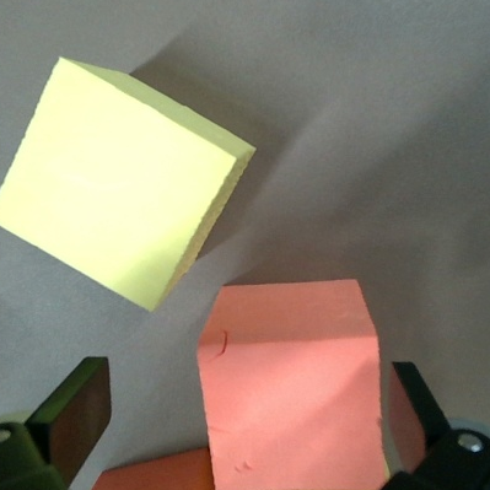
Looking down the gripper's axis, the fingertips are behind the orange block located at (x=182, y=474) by 53mm.
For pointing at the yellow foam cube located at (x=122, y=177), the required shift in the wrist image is up.
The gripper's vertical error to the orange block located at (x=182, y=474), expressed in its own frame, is 69mm down.
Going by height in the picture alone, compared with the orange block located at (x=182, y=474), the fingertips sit higher.
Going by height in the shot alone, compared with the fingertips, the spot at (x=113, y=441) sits lower.
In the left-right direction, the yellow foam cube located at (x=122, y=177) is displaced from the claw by 40mm left.
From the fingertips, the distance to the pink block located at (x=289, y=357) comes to 17mm.
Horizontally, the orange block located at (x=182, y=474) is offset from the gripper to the left.
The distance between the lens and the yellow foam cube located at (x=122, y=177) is 153mm.
